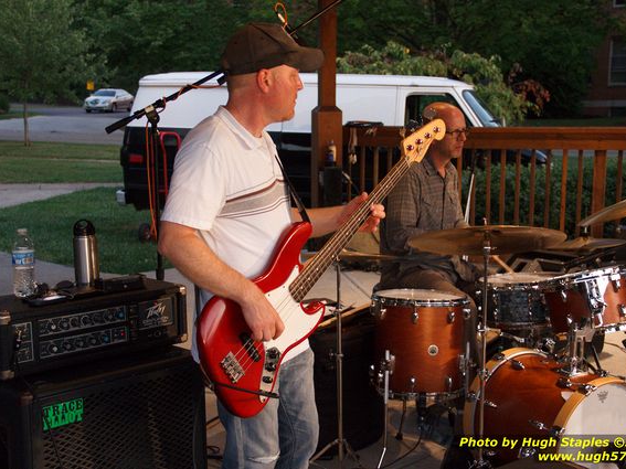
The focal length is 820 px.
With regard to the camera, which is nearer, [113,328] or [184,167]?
[184,167]

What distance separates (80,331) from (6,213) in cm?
1057

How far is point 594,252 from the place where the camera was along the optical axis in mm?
5133

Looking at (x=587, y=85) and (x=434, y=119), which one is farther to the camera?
(x=587, y=85)

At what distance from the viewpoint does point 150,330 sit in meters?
3.53

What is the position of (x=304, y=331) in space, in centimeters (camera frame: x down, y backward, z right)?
(36, -306, -3)

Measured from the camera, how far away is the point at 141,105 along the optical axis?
10653 millimetres

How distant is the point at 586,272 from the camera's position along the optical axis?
4.35m

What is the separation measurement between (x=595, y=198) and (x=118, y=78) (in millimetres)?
38123

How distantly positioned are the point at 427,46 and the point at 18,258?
1492cm

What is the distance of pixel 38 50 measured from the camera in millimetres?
29176

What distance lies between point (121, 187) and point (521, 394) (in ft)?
46.8

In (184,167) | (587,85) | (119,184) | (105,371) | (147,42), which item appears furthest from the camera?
(587,85)

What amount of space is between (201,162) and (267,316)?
0.55m

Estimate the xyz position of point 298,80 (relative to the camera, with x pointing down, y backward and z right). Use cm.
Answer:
(-56, -296, -5)

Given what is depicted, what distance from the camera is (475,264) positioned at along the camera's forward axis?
513 cm

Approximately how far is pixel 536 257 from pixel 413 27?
1279cm

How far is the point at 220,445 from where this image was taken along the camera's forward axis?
458 cm

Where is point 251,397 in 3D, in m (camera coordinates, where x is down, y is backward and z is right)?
(0.57, -2.85, -0.21)

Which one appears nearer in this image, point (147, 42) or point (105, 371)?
point (105, 371)

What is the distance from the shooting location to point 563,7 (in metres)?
18.7

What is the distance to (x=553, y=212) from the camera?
9143 mm

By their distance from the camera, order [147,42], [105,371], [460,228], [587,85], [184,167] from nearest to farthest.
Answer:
[184,167] < [105,371] < [460,228] < [147,42] < [587,85]
